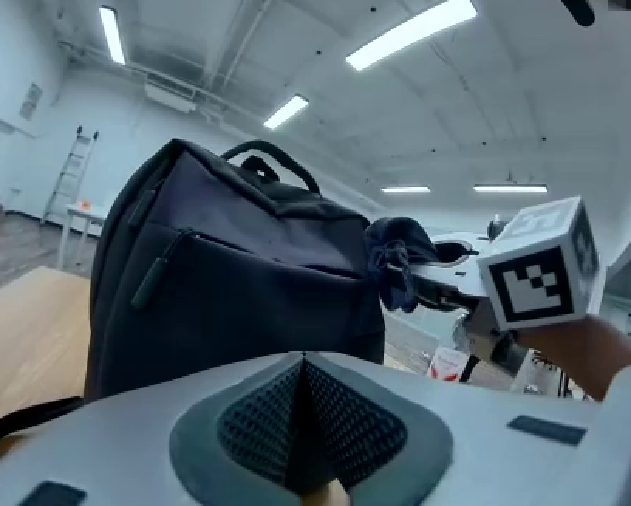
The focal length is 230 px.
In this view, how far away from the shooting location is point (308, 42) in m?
2.437

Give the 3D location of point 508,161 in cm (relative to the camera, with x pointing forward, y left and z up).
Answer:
(362.3, -372.7, 169.0)

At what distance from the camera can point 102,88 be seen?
275.8 centimetres

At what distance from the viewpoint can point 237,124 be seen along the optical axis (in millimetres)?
4032

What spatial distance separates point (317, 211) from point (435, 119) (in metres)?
4.345

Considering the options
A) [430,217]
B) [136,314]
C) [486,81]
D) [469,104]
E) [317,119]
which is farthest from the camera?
[430,217]

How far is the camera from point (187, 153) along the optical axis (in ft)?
0.576

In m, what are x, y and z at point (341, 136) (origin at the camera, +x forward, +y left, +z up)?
(4.913, -0.598, 2.613)

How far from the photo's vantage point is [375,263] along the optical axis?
0.823 ft

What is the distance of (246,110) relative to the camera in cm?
364.7

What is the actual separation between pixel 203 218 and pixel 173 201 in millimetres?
27

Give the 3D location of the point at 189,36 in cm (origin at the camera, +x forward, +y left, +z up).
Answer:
(231.2, 179.1, 312.7)

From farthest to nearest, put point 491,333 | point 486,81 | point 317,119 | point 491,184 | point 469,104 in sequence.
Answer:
point 317,119 > point 491,184 > point 469,104 > point 486,81 > point 491,333

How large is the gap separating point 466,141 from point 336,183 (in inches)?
116.50

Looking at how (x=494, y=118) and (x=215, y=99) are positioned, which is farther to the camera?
(x=215, y=99)

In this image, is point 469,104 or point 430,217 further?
point 430,217

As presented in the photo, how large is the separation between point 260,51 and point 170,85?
5.743ft

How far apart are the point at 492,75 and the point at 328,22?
2.138 metres

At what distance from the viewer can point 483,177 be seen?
180.18 inches

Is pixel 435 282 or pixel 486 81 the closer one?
pixel 435 282

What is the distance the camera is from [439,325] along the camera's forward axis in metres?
4.858

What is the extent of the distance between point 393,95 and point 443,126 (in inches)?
43.12

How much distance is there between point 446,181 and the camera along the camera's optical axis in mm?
5317
